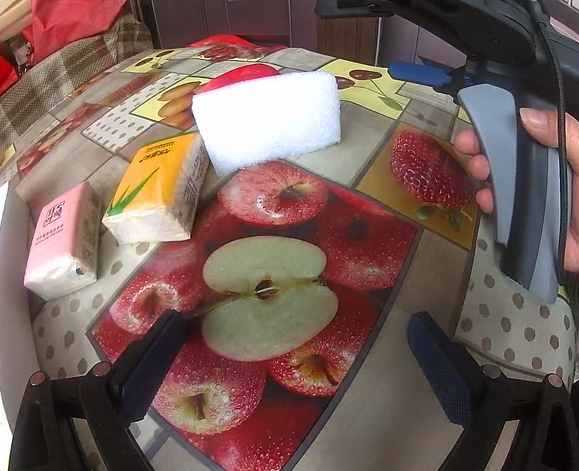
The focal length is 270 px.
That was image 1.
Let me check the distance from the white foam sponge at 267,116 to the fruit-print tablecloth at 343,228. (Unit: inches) 3.2 inches.
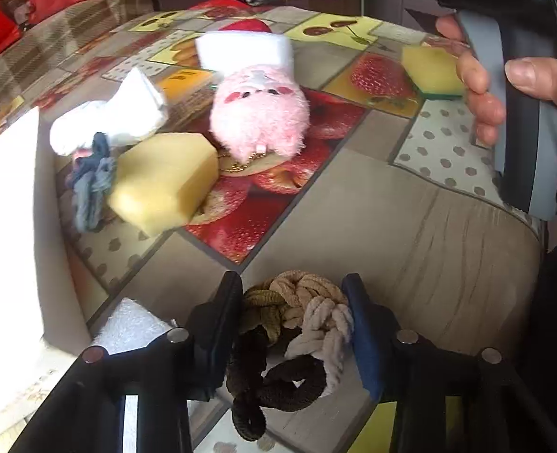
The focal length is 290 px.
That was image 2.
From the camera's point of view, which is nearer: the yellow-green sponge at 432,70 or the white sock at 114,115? The white sock.
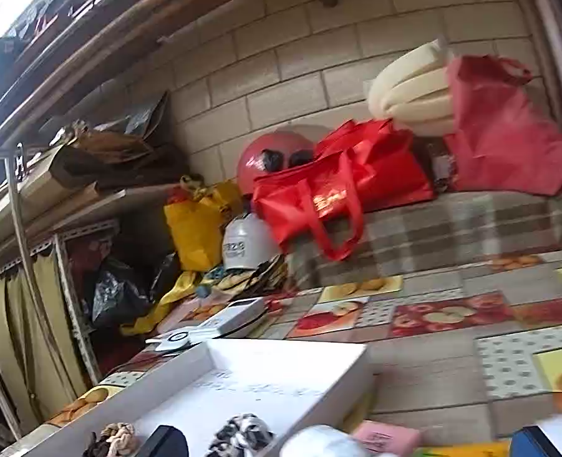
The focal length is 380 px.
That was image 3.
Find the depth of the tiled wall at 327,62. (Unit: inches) 46.3 inches.
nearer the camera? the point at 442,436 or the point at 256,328 The point at 442,436.
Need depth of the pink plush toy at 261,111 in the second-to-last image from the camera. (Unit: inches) 6.2 inches.
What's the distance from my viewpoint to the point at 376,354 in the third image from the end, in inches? 4.0 inches.
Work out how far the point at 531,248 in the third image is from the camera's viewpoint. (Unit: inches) 26.1 inches.
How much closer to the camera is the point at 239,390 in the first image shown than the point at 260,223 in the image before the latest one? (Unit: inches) 2.5 inches.
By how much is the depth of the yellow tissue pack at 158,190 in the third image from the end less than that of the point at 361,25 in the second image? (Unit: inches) 7.4 inches.
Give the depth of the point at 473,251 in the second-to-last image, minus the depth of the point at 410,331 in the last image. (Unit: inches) -12.4 inches.
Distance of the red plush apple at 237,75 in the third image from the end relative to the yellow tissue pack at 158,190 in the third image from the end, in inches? 4.2 inches.
